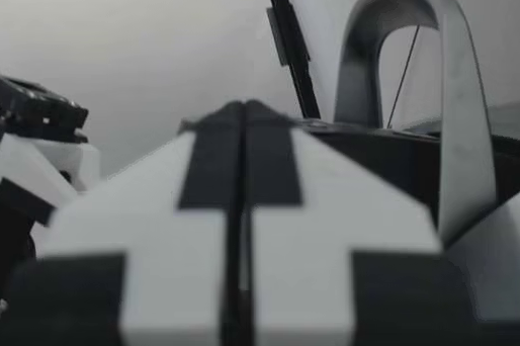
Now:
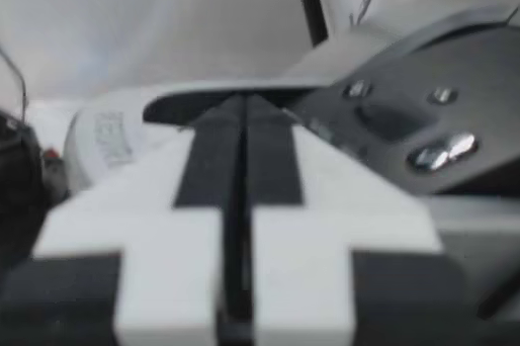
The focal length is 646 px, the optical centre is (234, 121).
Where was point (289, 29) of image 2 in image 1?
hidden
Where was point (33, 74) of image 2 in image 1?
hidden
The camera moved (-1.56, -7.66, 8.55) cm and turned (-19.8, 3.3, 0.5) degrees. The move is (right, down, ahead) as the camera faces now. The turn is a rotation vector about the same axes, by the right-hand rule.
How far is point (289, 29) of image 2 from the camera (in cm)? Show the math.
Same point in image 1: hidden, so can't triangulate
Depth by eye: about 84.6 cm
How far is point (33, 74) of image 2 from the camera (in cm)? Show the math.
Same point in image 1: hidden, so can't triangulate
Depth by eye: about 96.2 cm
